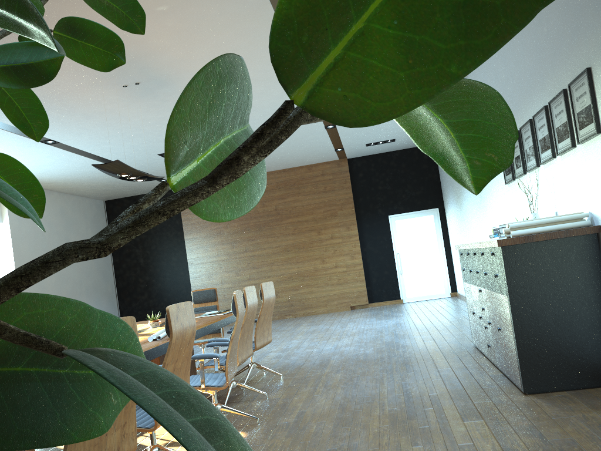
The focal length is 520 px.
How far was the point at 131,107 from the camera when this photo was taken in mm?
7073

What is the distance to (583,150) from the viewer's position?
4.08m

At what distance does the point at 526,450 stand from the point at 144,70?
210 inches

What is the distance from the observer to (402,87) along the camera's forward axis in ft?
1.03

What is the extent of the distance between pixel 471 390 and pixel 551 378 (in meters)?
0.65

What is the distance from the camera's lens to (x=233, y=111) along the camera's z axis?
16.9 inches

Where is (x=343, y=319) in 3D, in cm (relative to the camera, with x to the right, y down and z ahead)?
(92, 148, 1109)

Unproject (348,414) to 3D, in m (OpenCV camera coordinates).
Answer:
(0.39, 1.34, 4.22)

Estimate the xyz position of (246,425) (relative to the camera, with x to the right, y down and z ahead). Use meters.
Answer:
(-0.45, 1.47, 4.33)

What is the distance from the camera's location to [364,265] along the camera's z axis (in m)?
12.8

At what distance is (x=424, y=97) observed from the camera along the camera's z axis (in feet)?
1.01

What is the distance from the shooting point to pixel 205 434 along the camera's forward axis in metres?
0.31

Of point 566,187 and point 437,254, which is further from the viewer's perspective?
point 437,254

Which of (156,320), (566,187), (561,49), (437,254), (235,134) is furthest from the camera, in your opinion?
(437,254)

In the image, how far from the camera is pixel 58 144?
831 centimetres

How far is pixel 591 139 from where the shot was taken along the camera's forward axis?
3890 mm

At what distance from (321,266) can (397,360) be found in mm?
6867

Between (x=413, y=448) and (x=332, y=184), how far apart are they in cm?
996

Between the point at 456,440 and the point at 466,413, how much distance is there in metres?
0.55

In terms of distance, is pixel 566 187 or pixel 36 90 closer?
pixel 566 187

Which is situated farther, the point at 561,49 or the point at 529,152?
the point at 529,152

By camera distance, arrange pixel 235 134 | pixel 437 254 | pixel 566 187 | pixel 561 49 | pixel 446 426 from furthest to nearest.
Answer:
pixel 437 254
pixel 566 187
pixel 561 49
pixel 446 426
pixel 235 134

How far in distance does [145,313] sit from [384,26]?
14.1 metres
